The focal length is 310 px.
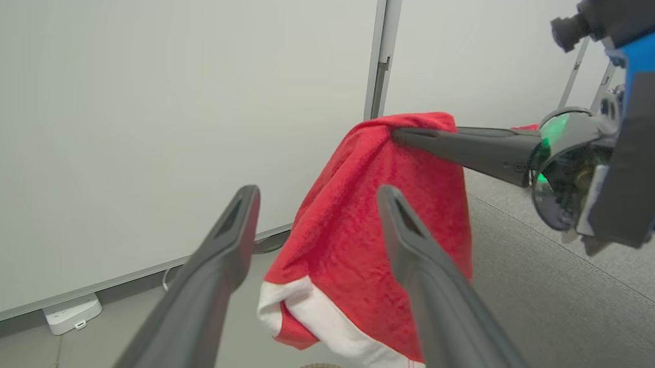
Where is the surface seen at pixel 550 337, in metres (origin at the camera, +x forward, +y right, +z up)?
(0.409, 0.297, -0.205)

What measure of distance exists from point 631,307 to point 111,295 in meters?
0.913

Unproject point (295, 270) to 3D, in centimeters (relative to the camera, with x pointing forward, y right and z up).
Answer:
(18.0, -1.8, -5.0)

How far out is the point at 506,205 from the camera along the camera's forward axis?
18.93 inches

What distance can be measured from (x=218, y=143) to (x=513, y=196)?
54.4 cm

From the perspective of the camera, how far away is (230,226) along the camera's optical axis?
8.5cm

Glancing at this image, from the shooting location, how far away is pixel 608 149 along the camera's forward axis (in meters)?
0.119

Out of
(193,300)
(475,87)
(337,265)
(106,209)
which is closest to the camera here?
(193,300)

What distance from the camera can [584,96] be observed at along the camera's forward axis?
51.73 inches

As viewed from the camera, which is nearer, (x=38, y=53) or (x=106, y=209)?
(x=38, y=53)

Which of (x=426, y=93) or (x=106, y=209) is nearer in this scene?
(x=106, y=209)

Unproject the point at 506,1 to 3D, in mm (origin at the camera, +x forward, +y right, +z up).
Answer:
(885, 534, 543)

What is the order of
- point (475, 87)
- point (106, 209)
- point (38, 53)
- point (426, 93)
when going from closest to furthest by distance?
1. point (38, 53)
2. point (106, 209)
3. point (426, 93)
4. point (475, 87)

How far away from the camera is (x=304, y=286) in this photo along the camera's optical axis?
182mm

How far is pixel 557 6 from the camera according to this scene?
1.023 meters

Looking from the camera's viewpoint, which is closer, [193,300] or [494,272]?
[193,300]

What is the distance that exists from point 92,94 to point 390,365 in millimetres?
562

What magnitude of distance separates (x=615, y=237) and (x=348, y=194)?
124mm

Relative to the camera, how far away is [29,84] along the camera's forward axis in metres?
0.430

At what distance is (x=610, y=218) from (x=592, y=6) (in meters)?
0.089

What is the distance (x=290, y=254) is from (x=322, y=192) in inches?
1.59

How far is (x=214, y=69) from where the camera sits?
0.560m

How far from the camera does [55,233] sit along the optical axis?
53.9 cm
